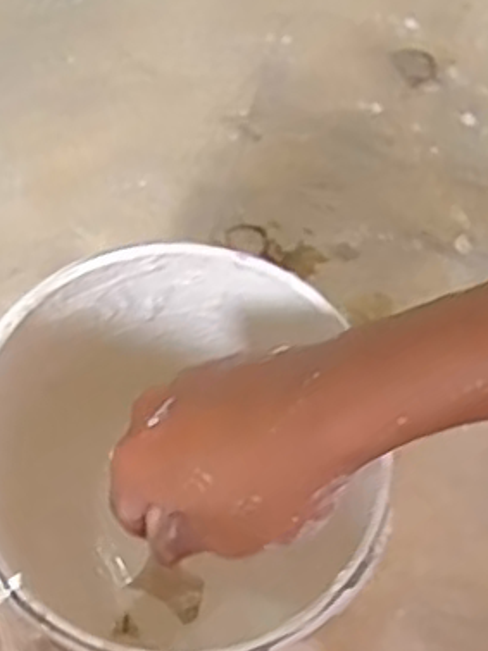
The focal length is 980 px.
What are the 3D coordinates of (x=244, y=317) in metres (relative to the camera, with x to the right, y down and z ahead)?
(0.000, -0.003, 0.487)

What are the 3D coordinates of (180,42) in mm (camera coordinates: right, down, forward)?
(-44, -187, 675)

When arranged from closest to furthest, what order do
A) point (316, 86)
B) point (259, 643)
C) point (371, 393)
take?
point (371, 393)
point (259, 643)
point (316, 86)

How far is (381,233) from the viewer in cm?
64.7

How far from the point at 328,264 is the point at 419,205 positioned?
7.3 cm

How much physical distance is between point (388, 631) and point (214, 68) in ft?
1.239

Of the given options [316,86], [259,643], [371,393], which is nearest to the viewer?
[371,393]

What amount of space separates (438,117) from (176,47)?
7.04 inches

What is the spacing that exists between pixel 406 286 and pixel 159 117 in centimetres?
19.4

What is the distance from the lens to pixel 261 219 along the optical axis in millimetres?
640

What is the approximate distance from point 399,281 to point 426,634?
219 millimetres

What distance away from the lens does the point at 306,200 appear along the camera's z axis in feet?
2.128

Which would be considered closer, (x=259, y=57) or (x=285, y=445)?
(x=285, y=445)

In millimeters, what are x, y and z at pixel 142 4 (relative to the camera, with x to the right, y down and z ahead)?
(-69, -214, 682)

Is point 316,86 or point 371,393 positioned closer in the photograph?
point 371,393

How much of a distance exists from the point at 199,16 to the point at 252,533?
42.4 centimetres

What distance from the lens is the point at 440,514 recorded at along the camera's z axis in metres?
0.579

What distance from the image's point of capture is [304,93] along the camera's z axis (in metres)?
0.672

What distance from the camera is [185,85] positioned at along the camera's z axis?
0.665m

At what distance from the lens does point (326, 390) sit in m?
0.347

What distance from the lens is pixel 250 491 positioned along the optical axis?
1.195ft

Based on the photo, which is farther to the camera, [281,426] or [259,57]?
[259,57]

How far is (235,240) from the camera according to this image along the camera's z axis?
0.635 meters
